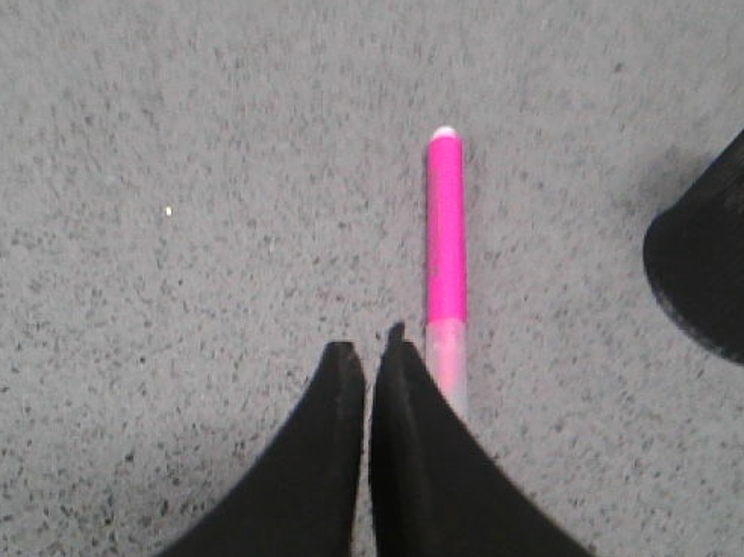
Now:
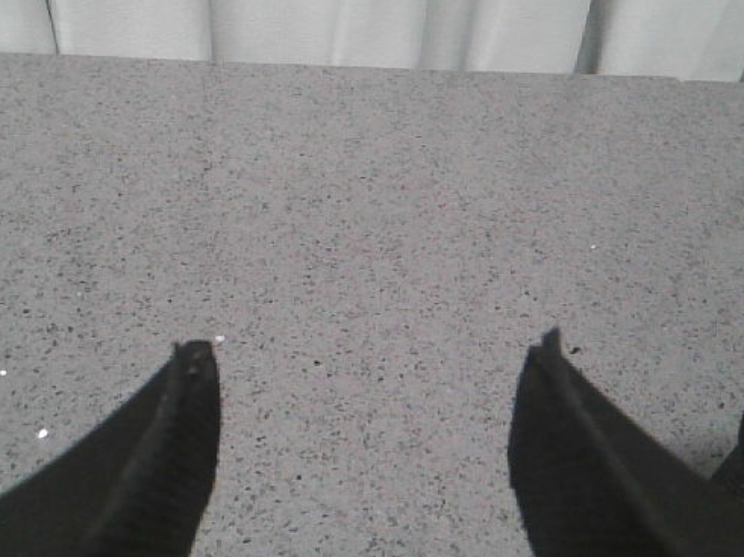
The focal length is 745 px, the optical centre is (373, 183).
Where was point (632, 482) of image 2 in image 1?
on the gripper
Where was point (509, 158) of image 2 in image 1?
out of view
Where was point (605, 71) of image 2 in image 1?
out of view
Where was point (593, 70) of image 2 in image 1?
out of view
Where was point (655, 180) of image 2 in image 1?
out of view
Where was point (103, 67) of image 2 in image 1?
out of view
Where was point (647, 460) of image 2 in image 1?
on the gripper
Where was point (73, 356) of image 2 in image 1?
out of view
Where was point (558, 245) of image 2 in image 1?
out of view
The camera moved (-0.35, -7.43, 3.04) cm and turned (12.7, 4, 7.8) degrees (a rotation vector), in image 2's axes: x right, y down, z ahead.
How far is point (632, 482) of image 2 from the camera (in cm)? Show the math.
In image 1: it moves with the camera, so can't triangulate
Estimated depth ≈ 7.7 cm
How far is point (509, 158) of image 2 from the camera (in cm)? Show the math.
In image 1: out of view, so can't triangulate
Estimated depth ≈ 50.9 cm
